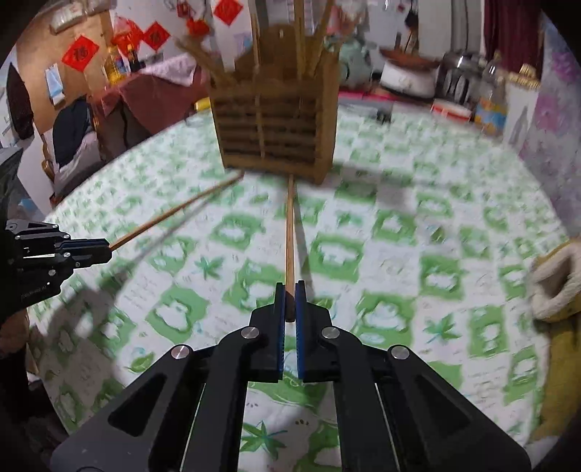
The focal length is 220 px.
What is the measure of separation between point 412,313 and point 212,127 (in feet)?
1.652

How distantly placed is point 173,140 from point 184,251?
36.7 centimetres

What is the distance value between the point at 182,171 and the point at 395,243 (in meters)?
0.301

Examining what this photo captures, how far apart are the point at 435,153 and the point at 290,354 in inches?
14.54

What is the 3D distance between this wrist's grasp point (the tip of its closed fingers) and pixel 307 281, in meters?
0.033

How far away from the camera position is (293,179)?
257 mm

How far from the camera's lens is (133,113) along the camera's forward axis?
1.075m

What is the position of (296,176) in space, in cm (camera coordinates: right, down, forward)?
(0.6, -6.7, 26.3)

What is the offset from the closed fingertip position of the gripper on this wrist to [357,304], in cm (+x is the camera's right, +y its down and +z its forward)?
(4.4, 1.3, 1.4)

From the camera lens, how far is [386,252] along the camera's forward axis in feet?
0.566

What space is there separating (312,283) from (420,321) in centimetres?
8.5

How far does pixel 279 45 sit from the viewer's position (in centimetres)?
20.0

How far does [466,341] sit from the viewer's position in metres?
0.107

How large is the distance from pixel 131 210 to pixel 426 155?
444mm

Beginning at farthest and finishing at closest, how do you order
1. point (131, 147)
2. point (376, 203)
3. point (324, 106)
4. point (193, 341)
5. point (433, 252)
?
point (131, 147), point (376, 203), point (324, 106), point (433, 252), point (193, 341)

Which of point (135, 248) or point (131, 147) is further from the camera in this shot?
point (131, 147)

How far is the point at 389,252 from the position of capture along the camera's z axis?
0.172 metres

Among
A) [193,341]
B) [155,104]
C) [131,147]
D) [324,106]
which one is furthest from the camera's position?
[131,147]

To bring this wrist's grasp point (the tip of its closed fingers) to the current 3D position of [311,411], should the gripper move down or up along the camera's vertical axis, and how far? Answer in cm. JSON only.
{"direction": "down", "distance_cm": 6.3}

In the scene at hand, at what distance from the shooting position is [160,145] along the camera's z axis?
0.416m

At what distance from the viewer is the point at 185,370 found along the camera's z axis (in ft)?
0.179

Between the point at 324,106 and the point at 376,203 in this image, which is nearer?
the point at 324,106

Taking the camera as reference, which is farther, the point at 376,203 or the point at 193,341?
the point at 376,203

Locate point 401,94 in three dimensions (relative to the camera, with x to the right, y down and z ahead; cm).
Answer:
(39.8, -50.1, 62.5)

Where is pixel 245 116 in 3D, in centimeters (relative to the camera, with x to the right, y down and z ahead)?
(-5.3, -13.3, 22.8)

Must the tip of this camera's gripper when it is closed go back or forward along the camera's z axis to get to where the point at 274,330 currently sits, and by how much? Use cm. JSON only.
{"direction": "back", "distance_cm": 4.9}

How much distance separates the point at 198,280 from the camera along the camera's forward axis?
0.543ft
